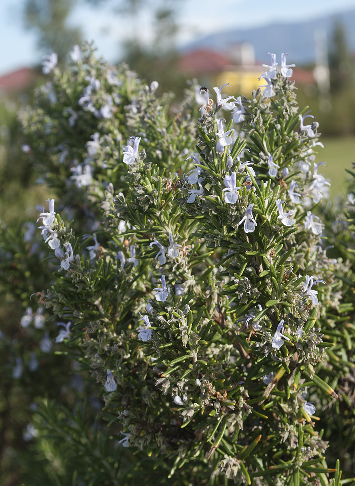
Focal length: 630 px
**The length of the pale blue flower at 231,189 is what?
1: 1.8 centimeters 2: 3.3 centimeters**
1

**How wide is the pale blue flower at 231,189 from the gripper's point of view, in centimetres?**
1.0 centimeters

